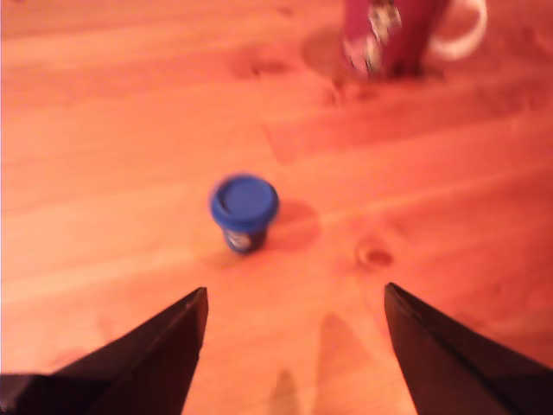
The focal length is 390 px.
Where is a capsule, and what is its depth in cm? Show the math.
Pixel: (244, 210)
Edges: (211, 198), (269, 224)
Apparent size = √((269 − 211)² + (224 − 198)²) = 64 px
True size ≈ 3.3 cm
Distance = focal length × true size / apparent size = 390 × 3.3 / 64 = 20.1 cm
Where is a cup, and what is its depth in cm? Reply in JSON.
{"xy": [392, 35], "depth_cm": 28.8}
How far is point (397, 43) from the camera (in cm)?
29.5
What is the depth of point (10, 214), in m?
0.234
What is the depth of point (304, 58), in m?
0.338
